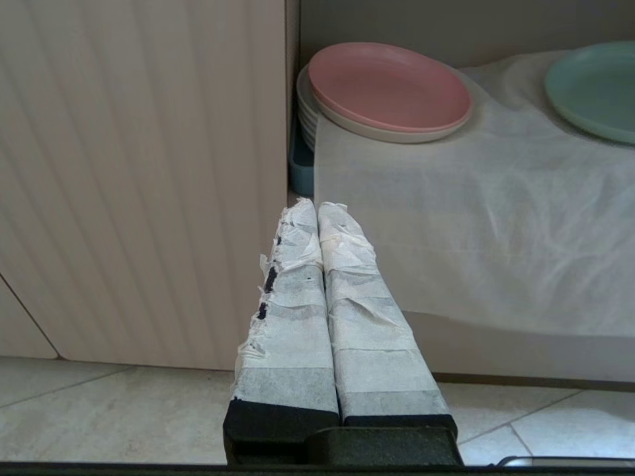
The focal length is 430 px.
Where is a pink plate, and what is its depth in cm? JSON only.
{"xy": [389, 88], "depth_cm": 53.7}
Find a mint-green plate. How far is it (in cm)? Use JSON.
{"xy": [625, 84], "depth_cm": 53.7}
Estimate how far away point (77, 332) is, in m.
0.652
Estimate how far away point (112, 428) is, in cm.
68.9
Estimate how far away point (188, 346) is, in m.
0.668
